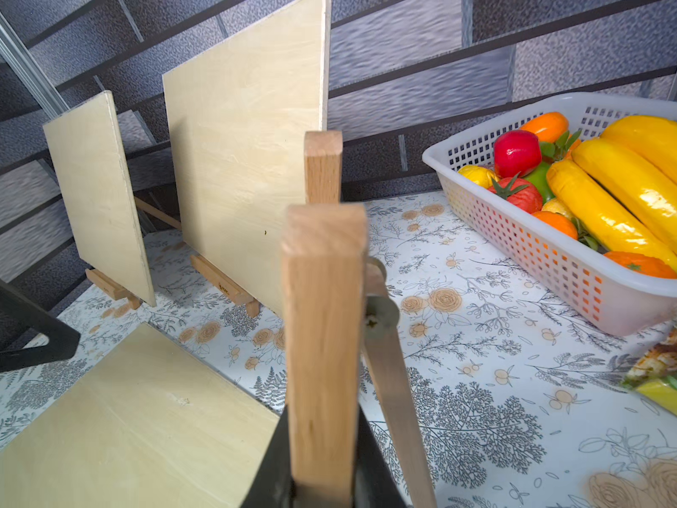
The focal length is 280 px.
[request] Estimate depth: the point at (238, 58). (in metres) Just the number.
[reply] 0.321
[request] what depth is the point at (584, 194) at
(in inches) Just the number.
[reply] 13.3
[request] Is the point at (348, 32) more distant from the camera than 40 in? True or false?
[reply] false
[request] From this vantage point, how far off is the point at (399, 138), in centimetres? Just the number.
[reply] 57.5
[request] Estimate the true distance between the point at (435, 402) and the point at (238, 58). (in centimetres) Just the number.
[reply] 40.6
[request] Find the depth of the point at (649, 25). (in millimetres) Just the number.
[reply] 426
